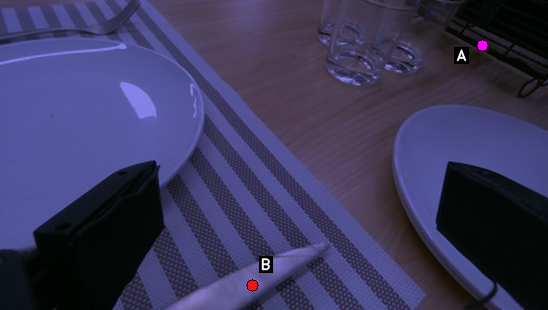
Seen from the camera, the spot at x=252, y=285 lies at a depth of 15 cm.
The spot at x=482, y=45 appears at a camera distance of 35 cm.
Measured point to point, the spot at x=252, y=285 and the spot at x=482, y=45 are 40 cm apart.
